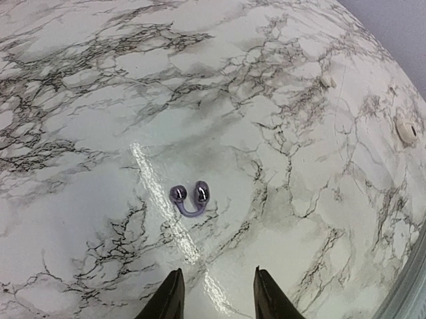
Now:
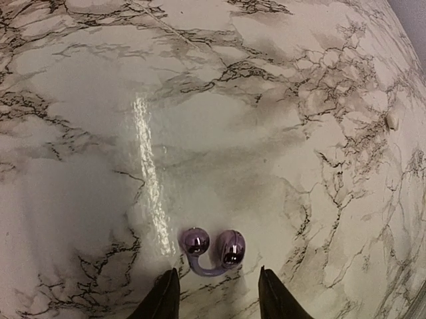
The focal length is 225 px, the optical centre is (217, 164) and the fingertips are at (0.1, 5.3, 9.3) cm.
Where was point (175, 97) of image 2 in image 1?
[146, 119]
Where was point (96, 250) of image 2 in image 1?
[120, 215]
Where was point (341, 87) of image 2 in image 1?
[267, 73]
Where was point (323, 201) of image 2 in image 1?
[270, 154]
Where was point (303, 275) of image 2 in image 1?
[272, 209]
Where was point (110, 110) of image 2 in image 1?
[111, 136]
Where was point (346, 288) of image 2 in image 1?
[323, 217]
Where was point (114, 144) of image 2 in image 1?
[118, 153]
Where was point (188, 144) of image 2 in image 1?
[161, 142]
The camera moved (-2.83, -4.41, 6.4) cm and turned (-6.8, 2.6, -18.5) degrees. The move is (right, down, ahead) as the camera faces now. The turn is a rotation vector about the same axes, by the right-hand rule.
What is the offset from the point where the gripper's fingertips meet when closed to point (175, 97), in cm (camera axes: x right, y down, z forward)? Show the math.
Same point in image 1: (146, 119)
Lens distortion: too large to triangulate
Depth by eye ≈ 11.2 cm
Right of the camera ≈ -2.2 cm
Down from the camera ≈ -3.5 cm
Offset = (right, down, depth) − fingertips = (-2.2, -3.5, 11.2) − (0.1, 5.3, 9.3) = (-2.3, -8.8, 1.9) cm
Would the fingertips close on that exact spot? no
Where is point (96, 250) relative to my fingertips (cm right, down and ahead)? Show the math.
Same point in image 1: (120, 215)
Lens distortion: too large to triangulate
Depth by eye ≈ 8.6 cm
Right of the camera ≈ -5.4 cm
Down from the camera ≈ 3.9 cm
Offset = (right, down, depth) − fingertips = (-5.4, 3.9, 8.6) − (0.1, 5.3, 9.3) = (-5.5, -1.4, -0.7) cm
Would the fingertips close on that exact spot? no
